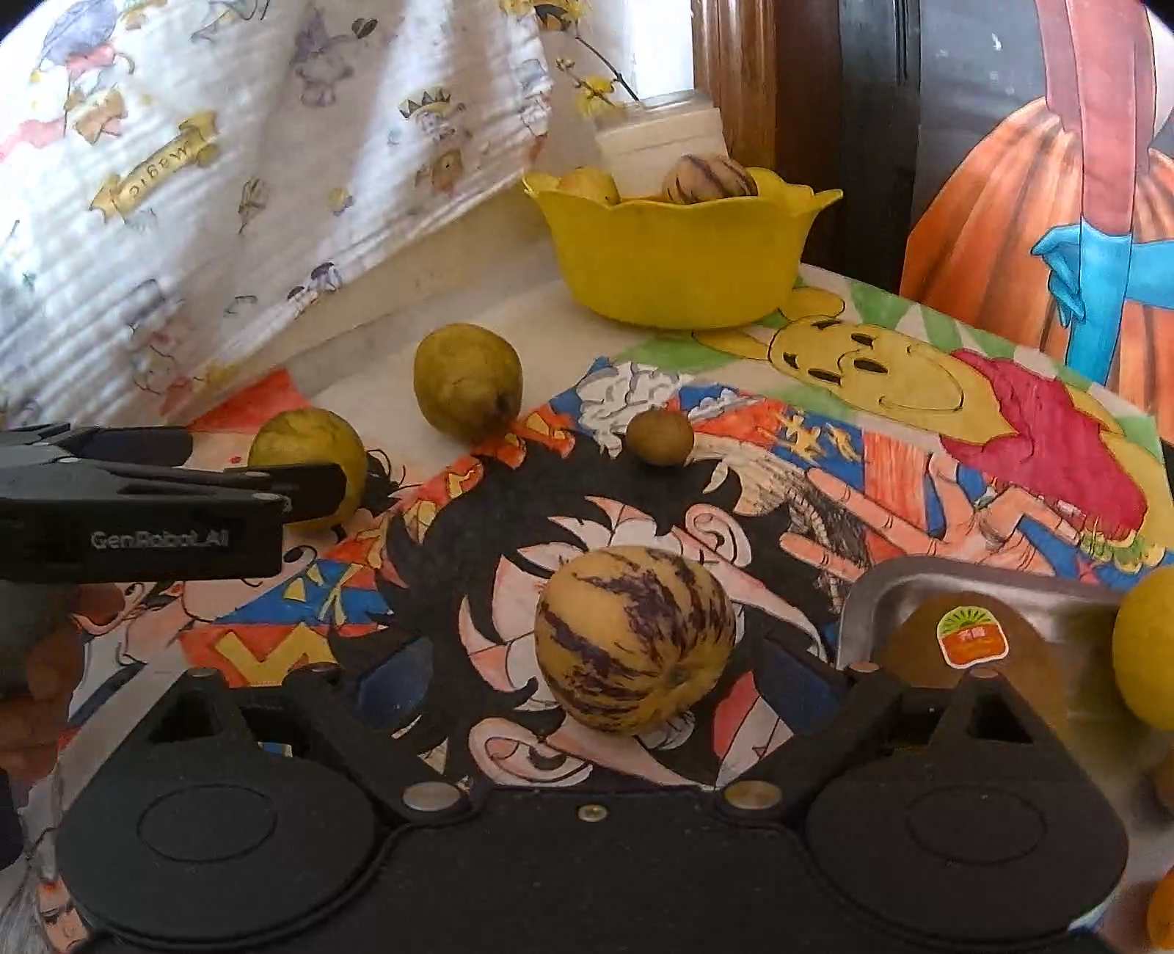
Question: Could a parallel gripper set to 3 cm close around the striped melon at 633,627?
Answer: Nope

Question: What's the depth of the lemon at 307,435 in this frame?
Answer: Around 18.8 cm

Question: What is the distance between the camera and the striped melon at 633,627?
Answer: Around 12.2 cm

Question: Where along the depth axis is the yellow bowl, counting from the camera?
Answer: Around 29.5 cm

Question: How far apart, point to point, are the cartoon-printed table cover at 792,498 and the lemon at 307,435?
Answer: Around 19.5 cm

